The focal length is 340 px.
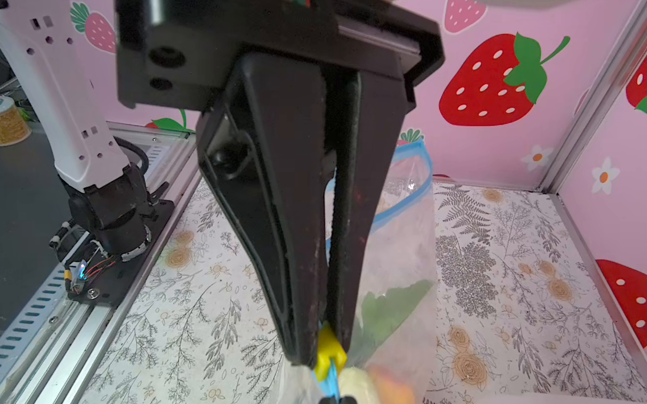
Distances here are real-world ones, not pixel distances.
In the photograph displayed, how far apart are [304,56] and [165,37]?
0.03 metres

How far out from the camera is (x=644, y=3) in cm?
52.7

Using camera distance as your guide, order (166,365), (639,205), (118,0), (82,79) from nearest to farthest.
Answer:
(118,0) → (82,79) → (166,365) → (639,205)

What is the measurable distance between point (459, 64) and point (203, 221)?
528mm

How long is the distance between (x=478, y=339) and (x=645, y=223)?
1.056 feet

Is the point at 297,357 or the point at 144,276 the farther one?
the point at 144,276

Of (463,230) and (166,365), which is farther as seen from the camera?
(463,230)

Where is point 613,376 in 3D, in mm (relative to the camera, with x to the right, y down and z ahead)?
(389, 220, 427)

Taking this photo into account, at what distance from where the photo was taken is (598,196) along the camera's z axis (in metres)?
0.61

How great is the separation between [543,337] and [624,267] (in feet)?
0.67

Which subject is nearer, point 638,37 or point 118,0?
point 118,0

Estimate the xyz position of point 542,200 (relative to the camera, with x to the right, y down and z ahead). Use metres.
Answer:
(0.451, -0.002, 0.682)

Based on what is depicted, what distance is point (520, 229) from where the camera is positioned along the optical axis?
0.62 meters

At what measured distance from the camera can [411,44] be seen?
124 mm

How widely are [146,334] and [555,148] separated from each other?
2.645 feet

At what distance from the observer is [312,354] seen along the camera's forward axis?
0.326ft

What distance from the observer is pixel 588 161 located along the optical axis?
641 millimetres

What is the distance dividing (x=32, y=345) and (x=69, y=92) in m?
0.30

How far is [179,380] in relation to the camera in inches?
16.19

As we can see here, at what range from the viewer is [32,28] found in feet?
1.06

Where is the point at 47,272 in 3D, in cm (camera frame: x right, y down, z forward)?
(-40.2, 9.8, 51.3)

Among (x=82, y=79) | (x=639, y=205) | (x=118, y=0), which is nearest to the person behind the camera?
(x=118, y=0)

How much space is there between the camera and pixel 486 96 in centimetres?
65.5
